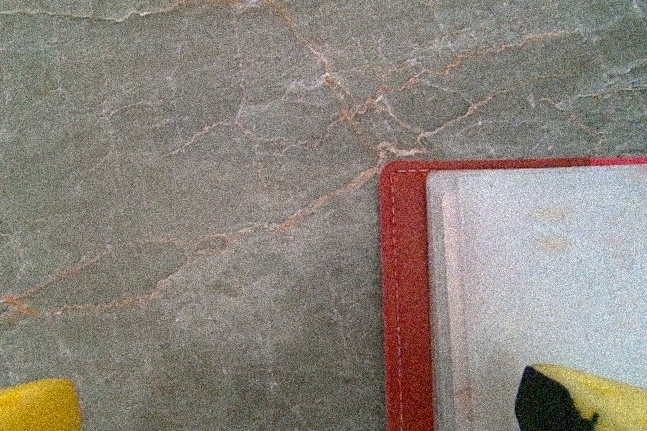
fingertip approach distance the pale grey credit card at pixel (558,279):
3.7 cm
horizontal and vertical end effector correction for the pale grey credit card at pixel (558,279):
Right by 7.3 cm, up by 0.4 cm
